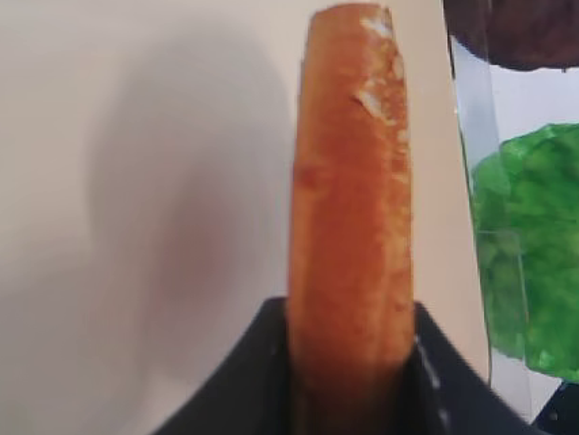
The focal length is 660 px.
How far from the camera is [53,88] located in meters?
0.146

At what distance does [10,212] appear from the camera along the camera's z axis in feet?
0.462

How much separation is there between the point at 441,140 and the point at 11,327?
5.94 inches

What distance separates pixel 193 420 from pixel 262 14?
0.134 meters

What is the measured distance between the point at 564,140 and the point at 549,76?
11.6 cm

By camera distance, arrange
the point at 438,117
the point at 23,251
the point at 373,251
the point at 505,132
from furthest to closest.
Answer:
the point at 505,132
the point at 438,117
the point at 23,251
the point at 373,251

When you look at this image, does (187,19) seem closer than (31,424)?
No

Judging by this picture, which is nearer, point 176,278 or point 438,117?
point 176,278

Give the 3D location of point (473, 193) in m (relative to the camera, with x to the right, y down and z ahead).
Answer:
(0.077, -0.010, 0.272)

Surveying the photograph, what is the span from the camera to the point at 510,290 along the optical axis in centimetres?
27.1

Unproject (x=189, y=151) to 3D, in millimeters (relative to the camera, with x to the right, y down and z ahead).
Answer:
(-26, -17, 172)

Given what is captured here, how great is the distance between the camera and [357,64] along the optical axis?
9.6 centimetres

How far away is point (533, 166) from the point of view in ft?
0.866

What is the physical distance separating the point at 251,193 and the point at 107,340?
0.055 m

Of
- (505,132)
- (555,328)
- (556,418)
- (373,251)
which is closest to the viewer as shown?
(373,251)

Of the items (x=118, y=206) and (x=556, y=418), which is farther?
(x=556, y=418)

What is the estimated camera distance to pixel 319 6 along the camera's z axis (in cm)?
20.4

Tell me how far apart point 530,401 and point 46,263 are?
268mm

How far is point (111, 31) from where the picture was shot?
0.155 metres

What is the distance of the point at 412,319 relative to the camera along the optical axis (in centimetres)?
9.3

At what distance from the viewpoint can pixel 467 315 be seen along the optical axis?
25.5 cm

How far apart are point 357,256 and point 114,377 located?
0.093m

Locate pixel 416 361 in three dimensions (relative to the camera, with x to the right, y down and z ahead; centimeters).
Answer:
(1.8, 2.0, 9.4)
